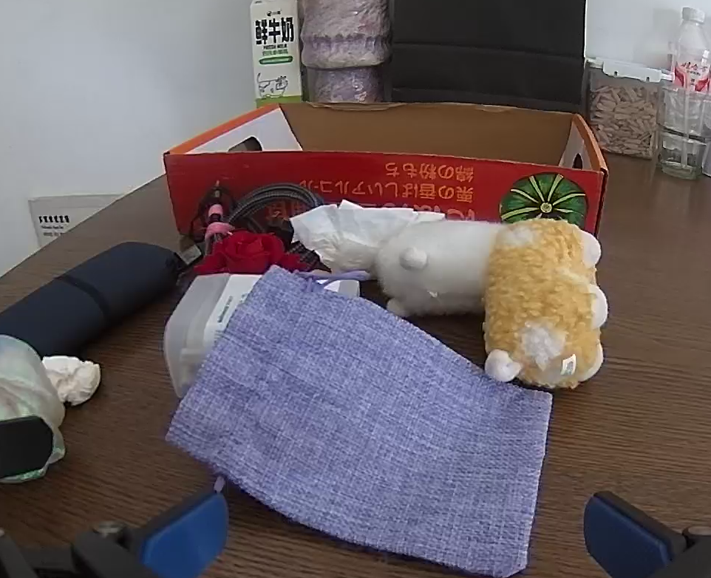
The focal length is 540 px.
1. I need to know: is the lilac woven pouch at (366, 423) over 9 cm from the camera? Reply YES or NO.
YES
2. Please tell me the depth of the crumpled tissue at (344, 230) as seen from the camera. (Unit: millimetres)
The distance from the camera to the crumpled tissue at (344, 230) is 308 mm.
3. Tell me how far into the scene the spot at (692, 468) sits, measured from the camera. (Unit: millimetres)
The range from the camera to the spot at (692, 468) is 194 mm.
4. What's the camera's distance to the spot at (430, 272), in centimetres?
The spot at (430, 272) has a depth from the camera of 28.2 cm.
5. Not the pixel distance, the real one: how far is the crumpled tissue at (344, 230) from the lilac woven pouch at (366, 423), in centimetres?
A string stretched from the crumpled tissue at (344, 230) to the lilac woven pouch at (366, 423) would measure 13.0 cm.
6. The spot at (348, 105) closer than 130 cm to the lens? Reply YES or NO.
YES
